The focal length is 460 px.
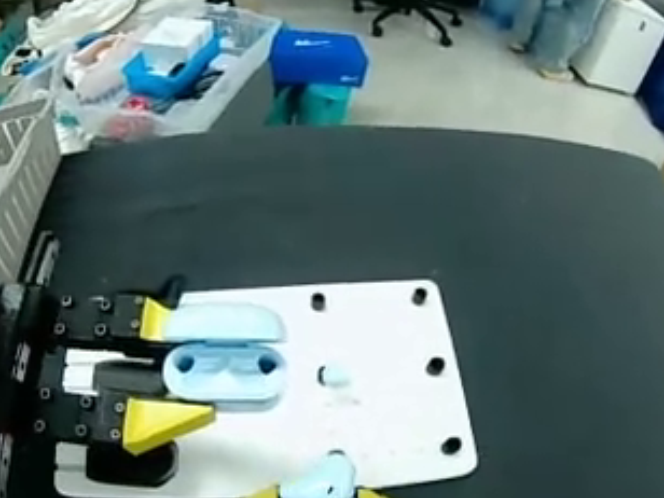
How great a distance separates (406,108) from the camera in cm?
191.2

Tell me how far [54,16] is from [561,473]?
1.265 m

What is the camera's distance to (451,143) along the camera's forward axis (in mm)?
508

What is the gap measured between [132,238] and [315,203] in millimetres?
174

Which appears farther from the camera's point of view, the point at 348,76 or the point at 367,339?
the point at 348,76

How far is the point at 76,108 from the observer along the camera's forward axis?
0.635 m

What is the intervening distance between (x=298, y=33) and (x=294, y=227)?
3.865ft

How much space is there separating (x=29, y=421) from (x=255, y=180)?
12.94 inches

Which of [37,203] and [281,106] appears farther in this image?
[281,106]

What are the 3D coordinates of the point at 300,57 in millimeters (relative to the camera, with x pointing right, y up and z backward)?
(-90, 582, -1282)

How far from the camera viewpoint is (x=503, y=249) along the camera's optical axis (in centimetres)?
41.3

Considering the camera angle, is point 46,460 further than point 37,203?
No

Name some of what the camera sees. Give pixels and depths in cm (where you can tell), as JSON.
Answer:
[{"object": "small pale blue earbud", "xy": [317, 483]}, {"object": "white pegged stand board", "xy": [389, 425], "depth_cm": 29.3}]

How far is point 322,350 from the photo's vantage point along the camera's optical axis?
12.76 inches

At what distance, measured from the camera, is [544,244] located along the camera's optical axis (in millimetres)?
423

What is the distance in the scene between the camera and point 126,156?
46.3 cm

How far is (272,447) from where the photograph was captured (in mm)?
278

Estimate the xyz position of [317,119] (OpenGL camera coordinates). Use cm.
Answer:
(-4.2, 41.0, -139.5)
